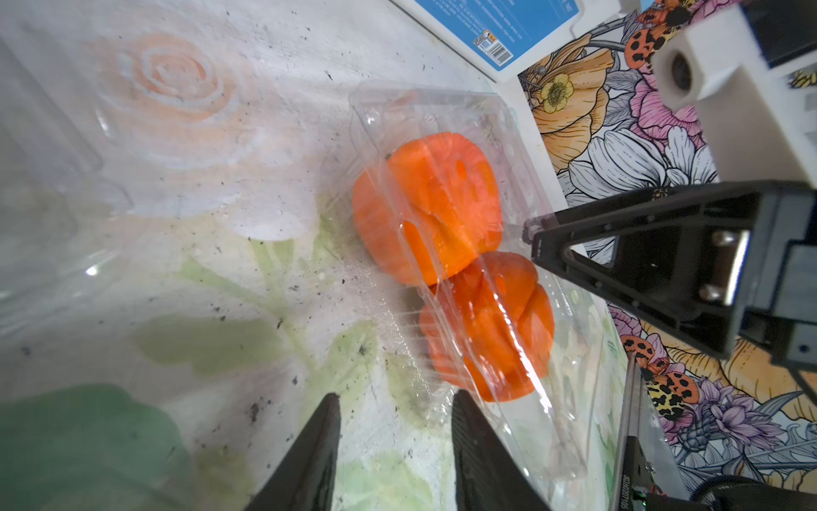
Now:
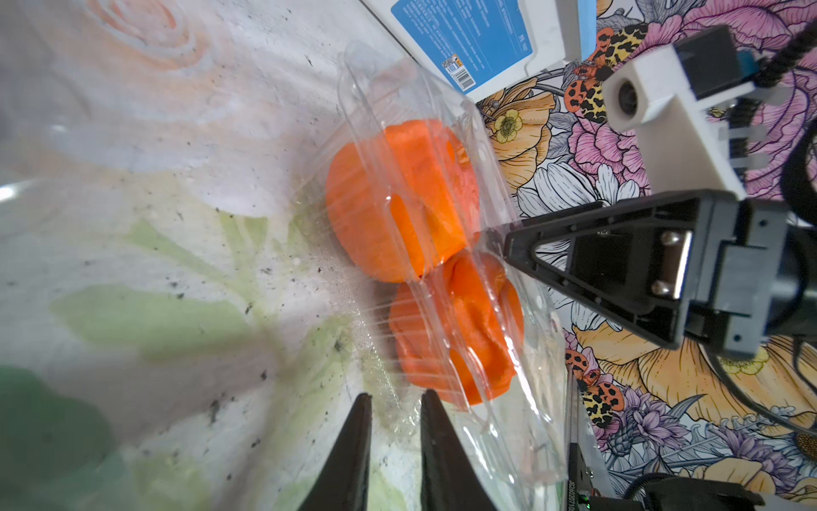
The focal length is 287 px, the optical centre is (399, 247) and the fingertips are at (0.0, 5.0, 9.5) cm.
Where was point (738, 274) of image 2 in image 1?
[808, 278]
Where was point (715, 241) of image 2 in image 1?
[781, 241]
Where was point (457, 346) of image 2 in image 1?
[470, 354]
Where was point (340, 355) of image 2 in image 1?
[365, 359]
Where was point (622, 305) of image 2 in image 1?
[663, 310]
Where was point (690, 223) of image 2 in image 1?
[748, 221]
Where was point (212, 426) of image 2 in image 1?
[253, 424]
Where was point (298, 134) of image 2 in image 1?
[319, 153]
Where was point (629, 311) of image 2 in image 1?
[671, 316]
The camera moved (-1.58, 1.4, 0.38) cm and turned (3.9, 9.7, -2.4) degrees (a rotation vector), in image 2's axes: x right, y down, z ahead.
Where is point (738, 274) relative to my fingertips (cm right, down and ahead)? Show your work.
Same point in image 1: (808, 278)
Lens distortion: small
With the camera's turn undone = (808, 278) rotated by (-3.9, -9.7, 2.4) degrees = (690, 304)
Parallax in x = 690 - 738 = -48 px
Pixels from centre = 690 - 399 = 291 px
Depth = (focal length · move right - pixels from centre · move ahead) / parallax = (287 · (-1.58) - 291 · 0.38) / (-48) = (-453.46 - 110.58) / (-48) = -564.04 / (-48) = 11.8 cm
Right of the camera = (x - centre x) · depth / focal length = (738 - 399) · 11.8 / 287 = 13.9 cm
Down from the camera = (y - centre y) · depth / focal length = (274 - 247) · 11.8 / 287 = 1.1 cm
Offset = (right, down, depth) - fingertips = (13.9, 1.1, 11.8) - (0.0, 5.0, 9.5) = (13.9, -3.9, 2.3) cm
Would the fingertips close on that exact spot? no
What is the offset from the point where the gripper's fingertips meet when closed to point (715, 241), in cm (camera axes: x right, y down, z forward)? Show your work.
Same point in image 1: (781, 241)
Lens distortion: small
With the camera's turn undone = (781, 241) rotated by (-3.9, -9.7, 2.4) degrees = (671, 272)
Parallax in x = 671 - 715 = -44 px
Pixels from centre = 671 - 399 = 272 px
Depth = (focal length · move right - pixels from centre · move ahead) / parallax = (287 · (-1.58) - 272 · 0.38) / (-44) = (-453.46 - 103.36) / (-44) = -556.82 / (-44) = 12.7 cm
Right of the camera = (x - centre x) · depth / focal length = (715 - 399) · 12.7 / 287 = 14.0 cm
Down from the camera = (y - centre y) · depth / focal length = (241 - 247) · 12.7 / 287 = -0.3 cm
Offset = (right, down, depth) - fingertips = (14.0, -0.3, 12.7) - (0.0, 5.0, 9.5) = (14.0, -5.3, 3.2) cm
Would the fingertips close on that exact spot? no
